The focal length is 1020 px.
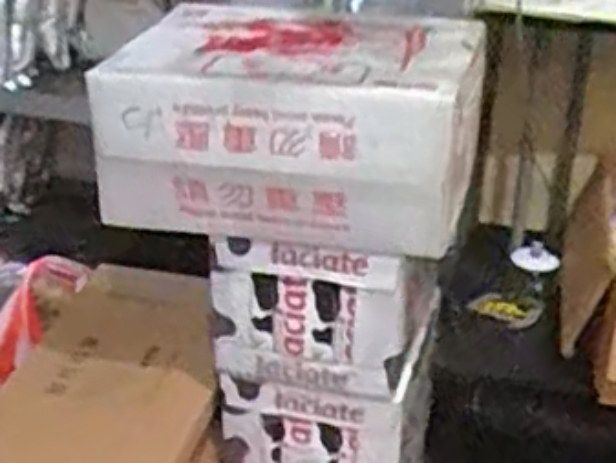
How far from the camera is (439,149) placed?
106.3 centimetres

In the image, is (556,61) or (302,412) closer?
(302,412)

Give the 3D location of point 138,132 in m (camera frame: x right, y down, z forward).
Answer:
(-0.185, -0.107, 1.121)

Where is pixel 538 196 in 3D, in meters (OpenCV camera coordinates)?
(0.390, -0.059, 1.732)

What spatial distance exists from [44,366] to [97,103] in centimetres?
37.9

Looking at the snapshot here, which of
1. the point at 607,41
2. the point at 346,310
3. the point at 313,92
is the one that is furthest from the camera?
the point at 607,41

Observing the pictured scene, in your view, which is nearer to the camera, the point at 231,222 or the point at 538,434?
the point at 231,222

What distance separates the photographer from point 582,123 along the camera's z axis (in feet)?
5.430

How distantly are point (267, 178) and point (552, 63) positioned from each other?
628 millimetres

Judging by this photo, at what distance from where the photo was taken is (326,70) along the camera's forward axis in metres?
1.116

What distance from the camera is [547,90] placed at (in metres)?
1.578

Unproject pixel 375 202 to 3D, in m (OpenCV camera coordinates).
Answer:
(0.073, -0.031, 1.100)

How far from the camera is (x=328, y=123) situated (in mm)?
1070

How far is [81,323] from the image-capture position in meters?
1.420

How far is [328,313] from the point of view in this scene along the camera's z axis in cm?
118.7

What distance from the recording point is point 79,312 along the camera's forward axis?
1.444 meters

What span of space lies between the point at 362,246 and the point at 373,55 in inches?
8.47

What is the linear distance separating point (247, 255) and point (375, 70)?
0.832ft

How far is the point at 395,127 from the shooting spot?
106.3 centimetres

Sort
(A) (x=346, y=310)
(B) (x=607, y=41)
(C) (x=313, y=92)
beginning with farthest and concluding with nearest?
1. (B) (x=607, y=41)
2. (A) (x=346, y=310)
3. (C) (x=313, y=92)

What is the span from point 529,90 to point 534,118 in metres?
0.059

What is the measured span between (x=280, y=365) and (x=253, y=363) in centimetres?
3.5
